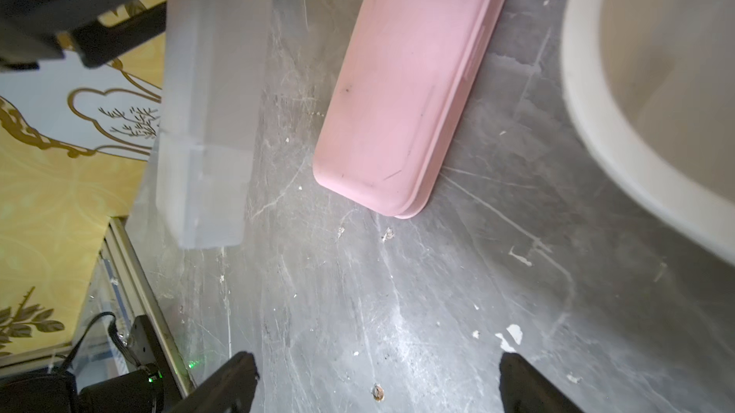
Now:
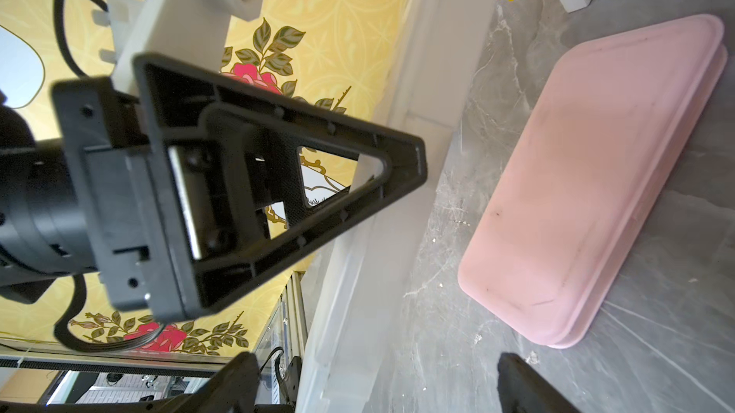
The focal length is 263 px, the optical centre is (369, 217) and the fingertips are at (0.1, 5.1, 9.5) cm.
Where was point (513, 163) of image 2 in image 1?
[359, 31]
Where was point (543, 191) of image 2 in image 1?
[388, 57]
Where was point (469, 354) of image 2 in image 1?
[334, 248]
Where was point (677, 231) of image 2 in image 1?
[494, 91]
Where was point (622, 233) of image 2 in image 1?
[456, 91]
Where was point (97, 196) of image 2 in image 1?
out of view
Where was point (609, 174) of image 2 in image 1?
[447, 27]
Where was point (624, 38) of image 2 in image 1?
out of view
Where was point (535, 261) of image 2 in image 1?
[384, 134]
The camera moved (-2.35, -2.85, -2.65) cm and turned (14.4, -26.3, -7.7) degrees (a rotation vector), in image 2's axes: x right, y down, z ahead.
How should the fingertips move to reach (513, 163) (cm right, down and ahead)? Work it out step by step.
In image 1: (359, 31)
Lens distortion: small, but non-square pixels can throw off triangulation
Depth ~ 21.2 cm
Right of the camera ~ 11.6 cm
Down from the camera ~ -4.1 cm
From the fingertips = (right, down, depth) - fingertips = (11.6, -4.1, 21.2) - (0.1, 5.1, 9.5) = (11.5, -9.2, 11.7) cm
Between the fingers? no
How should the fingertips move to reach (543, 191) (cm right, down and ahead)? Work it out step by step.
In image 1: (388, 57)
Lens distortion: small, but non-square pixels can throw off triangulation
Depth ~ 18.6 cm
Right of the camera = (x - centre x) * depth / focal length = (543 - 369) * 18.6 / 263 = 12.3 cm
Down from the camera = (y - centre y) * depth / focal length = (191 - 217) * 18.6 / 263 = -1.8 cm
From the fingertips = (right, down, depth) - fingertips = (12.3, -1.8, 18.6) - (0.1, 5.1, 9.5) = (12.2, -6.9, 9.1) cm
Between the fingers? no
